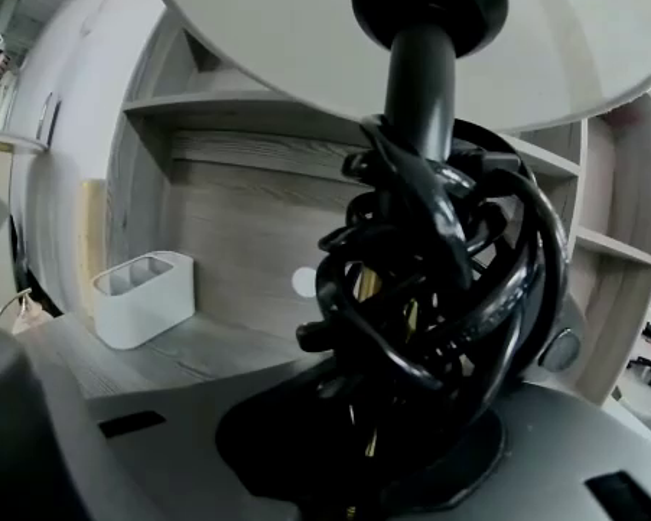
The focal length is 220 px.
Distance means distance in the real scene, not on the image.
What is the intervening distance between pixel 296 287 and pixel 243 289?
10.1cm

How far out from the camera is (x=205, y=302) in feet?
1.362

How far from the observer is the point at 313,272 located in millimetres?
357

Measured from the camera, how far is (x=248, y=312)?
1.310ft

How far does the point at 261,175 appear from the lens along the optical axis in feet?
1.120

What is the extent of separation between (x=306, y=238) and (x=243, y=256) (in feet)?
0.393

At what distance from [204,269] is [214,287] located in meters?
0.039

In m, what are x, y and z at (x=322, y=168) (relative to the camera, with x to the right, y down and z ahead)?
(-0.008, -0.136, 0.310)

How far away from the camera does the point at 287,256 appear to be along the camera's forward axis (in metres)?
0.361

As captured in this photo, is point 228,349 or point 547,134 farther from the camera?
point 228,349

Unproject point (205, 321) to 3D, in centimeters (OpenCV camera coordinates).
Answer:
(-22.6, 11.4, 39.9)

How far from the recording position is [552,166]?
0.136 metres

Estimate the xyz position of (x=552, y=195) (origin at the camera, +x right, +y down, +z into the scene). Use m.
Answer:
(0.271, -0.076, 0.168)

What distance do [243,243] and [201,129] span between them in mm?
220

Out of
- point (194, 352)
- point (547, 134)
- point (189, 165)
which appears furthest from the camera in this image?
point (189, 165)

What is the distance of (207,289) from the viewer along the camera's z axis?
16.11 inches

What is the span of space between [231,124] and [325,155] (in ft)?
0.498

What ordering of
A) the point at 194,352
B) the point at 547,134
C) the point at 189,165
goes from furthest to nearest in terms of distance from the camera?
the point at 189,165 → the point at 194,352 → the point at 547,134

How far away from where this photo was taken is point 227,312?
409mm

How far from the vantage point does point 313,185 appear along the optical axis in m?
0.325

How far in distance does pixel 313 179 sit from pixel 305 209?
1.91 inches

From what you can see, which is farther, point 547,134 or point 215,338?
point 215,338

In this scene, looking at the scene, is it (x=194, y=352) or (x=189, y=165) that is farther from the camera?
(x=189, y=165)
